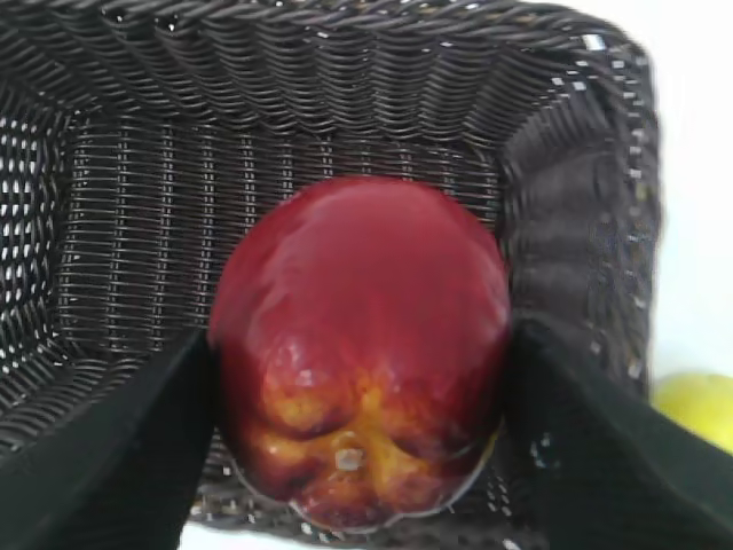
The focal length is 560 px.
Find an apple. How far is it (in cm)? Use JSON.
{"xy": [361, 345], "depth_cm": 9.4}
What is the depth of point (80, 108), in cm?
28.8
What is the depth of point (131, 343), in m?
0.293
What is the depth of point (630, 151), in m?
0.193
